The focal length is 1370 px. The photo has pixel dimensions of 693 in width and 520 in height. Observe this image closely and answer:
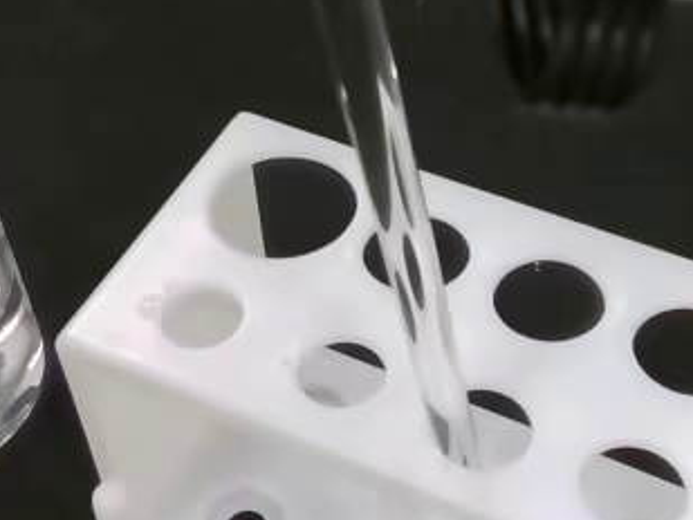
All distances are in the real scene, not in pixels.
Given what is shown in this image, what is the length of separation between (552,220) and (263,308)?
0.062 meters

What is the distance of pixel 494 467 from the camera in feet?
0.794

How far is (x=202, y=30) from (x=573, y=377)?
244 mm

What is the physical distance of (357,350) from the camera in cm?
26.6

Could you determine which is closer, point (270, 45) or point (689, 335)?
point (689, 335)

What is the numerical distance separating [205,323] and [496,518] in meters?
0.074

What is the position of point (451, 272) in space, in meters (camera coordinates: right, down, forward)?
(0.022, 0.003, 0.291)

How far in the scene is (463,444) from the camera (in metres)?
0.243

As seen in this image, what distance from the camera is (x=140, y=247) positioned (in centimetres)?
27.8

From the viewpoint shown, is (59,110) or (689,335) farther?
(59,110)

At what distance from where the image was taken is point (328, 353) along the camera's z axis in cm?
26.6

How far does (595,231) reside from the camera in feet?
0.902

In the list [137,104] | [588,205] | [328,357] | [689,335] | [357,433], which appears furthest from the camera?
[137,104]

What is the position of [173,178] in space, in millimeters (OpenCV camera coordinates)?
(-52, -25, 413)

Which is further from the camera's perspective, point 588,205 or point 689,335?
point 588,205

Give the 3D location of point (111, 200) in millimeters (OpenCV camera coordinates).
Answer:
(-70, -18, 409)

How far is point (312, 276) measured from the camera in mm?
270

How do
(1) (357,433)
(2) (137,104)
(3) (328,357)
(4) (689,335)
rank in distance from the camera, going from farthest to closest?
(2) (137,104) > (4) (689,335) > (3) (328,357) > (1) (357,433)

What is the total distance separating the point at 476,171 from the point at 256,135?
0.126m

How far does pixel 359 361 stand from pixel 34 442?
0.403 ft

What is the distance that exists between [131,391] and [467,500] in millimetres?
71

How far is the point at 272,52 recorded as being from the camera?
0.448m

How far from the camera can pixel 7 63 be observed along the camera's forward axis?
1.474 ft
